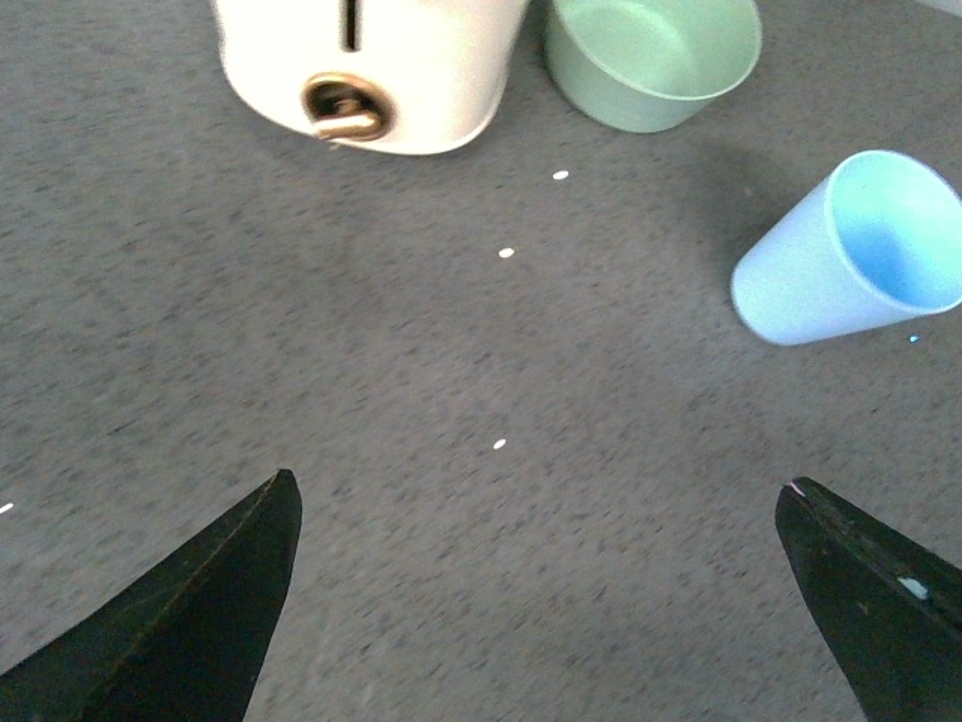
- Is the pale green bowl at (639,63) found on the right side of the jaws from the camera's view?
- yes
- By how much should the gripper move forward to bring its tips level with the pale green bowl in cm? Round it. Answer in a sentence.
- Only counting the approach direction, the pale green bowl is forward of the fingertip plane by 33 centimeters.
